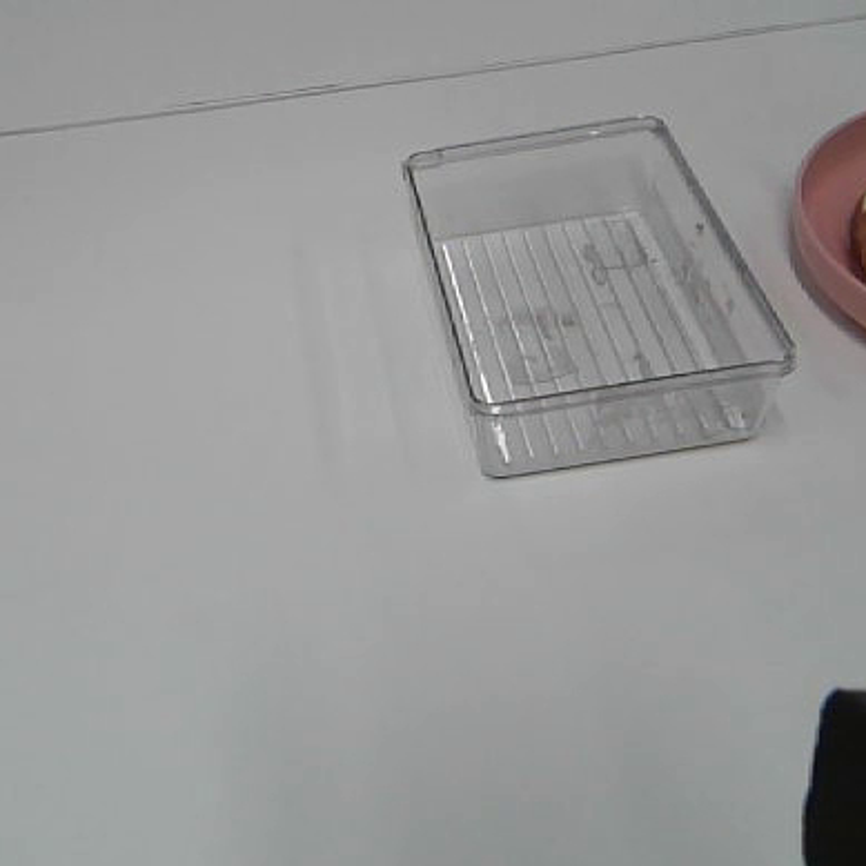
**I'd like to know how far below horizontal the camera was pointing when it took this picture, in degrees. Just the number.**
46

